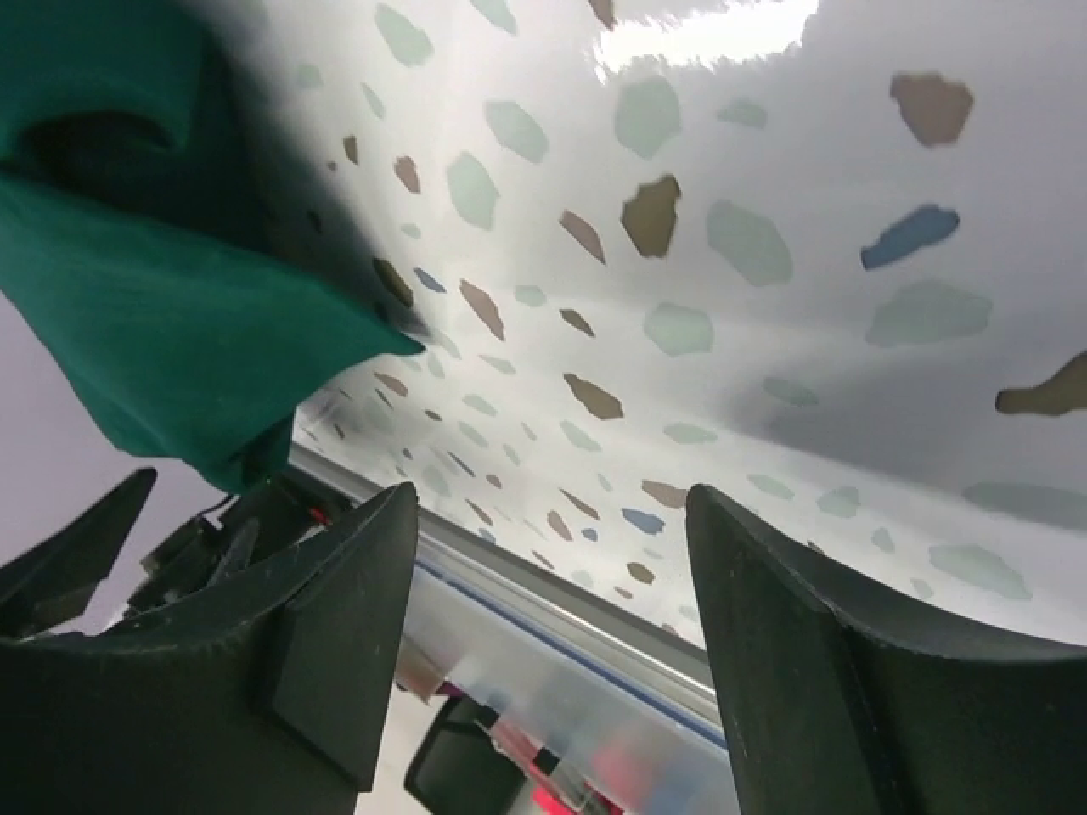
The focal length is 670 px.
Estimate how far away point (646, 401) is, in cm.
17.3
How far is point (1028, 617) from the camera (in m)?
0.141
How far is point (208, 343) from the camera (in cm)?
22.7
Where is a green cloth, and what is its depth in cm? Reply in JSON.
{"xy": [191, 340], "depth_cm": 22.5}
